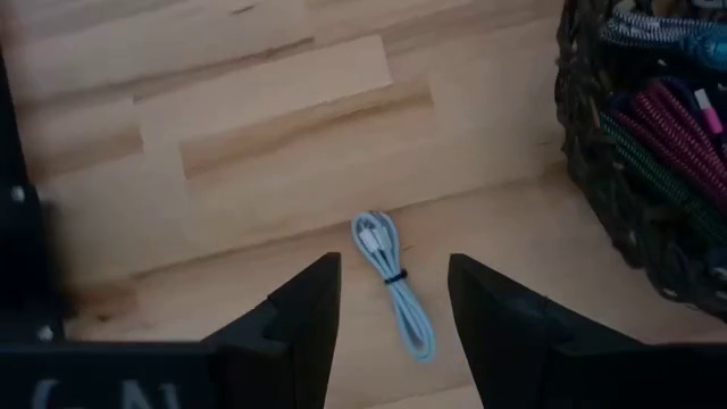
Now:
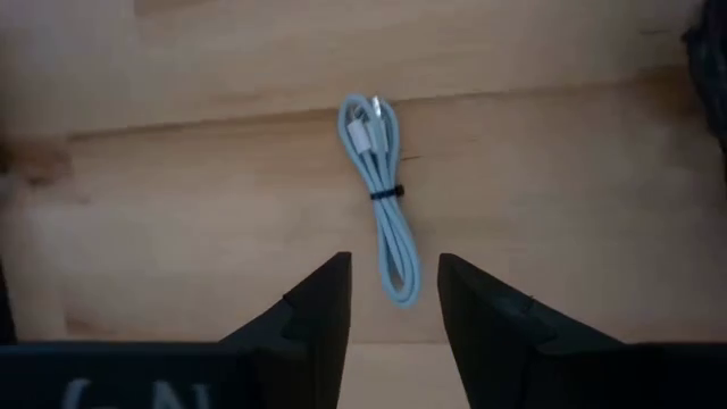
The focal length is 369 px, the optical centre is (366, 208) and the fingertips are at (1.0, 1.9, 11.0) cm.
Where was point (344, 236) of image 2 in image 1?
[369, 316]
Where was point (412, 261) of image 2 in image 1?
[426, 324]
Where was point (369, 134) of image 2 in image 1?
[376, 237]
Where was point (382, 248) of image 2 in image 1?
[400, 319]
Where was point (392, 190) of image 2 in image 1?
[400, 274]
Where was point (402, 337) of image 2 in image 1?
[427, 388]
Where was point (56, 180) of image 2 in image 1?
[123, 313]
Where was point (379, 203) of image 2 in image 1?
[392, 286]
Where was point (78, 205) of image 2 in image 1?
[143, 330]
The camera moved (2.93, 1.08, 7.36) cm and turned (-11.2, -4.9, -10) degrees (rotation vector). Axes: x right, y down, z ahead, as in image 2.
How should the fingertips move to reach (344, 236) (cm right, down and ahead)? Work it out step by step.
Same point in image 1: (369, 316)
Lens distortion: small
Without the rotation = (369, 316) rotated by (11.2, 4.9, 10) degrees = (388, 243)
Disparity in x = 388 - 344 = 44 px
Pixels from centre = 388 - 366 = 22 px
Depth = (focal length · move right - pixels from centre · move ahead) / disparity = (369 · 2.93 - 22 · 7.36) / 44 = (1081.17 - 161.92) / 44 = 919.25 / 44 = 20.9 cm
Right of the camera = (x - centre x) · depth / focal length = (344 - 366) · 20.9 / 369 = -1.2 cm
Down from the camera = (y - centre y) · depth / focal length = (236 - 208) · 20.9 / 369 = 1.6 cm
Offset = (right, down, depth) - fingertips = (-1.2, 1.6, 20.9) - (1.0, 1.9, 11.0) = (-2.2, -0.3, 9.9) cm
Would closing now pinch that exact spot? no
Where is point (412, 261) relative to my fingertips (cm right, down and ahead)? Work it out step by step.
Same point in image 1: (426, 324)
Lens distortion: small
Without the rotation = (426, 324) rotated by (11.2, 4.9, 10) degrees = (441, 261)
Disparity in x = 441 - 412 = 29 px
Pixels from centre = 441 - 366 = 75 px
Depth = (focal length · move right - pixels from centre · move ahead) / disparity = (369 · 2.93 - 75 · 7.36) / 29 = (1081.17 - 552) / 29 = 529.17 / 29 = 18.2 cm
Right of the camera = (x - centre x) · depth / focal length = (412 - 366) · 18.2 / 369 = 2.3 cm
Down from the camera = (y - centre y) · depth / focal length = (261 - 208) · 18.2 / 369 = 2.6 cm
Offset = (right, down, depth) - fingertips = (2.3, 2.6, 18.2) - (1.0, 1.9, 11.0) = (1.3, 0.7, 7.2) cm
Would closing now pinch that exact spot? no
